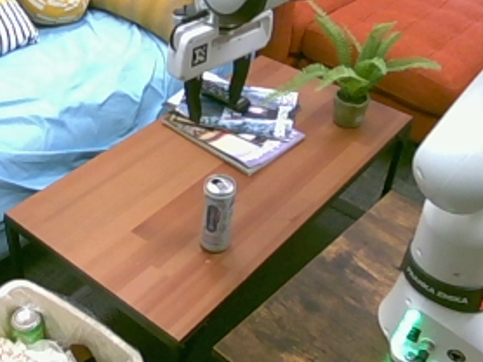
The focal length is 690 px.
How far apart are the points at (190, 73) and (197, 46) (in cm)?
4.2
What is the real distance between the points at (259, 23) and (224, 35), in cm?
7.8
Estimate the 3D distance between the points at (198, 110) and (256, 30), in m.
0.153
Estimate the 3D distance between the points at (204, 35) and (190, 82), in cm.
8.7
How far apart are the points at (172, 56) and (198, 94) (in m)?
0.091
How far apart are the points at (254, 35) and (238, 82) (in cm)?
8.4
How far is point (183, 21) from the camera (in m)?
0.979
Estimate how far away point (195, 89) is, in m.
1.056
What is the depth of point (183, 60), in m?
0.995
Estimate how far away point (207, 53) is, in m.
1.023
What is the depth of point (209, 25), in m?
1.006
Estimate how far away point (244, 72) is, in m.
1.117
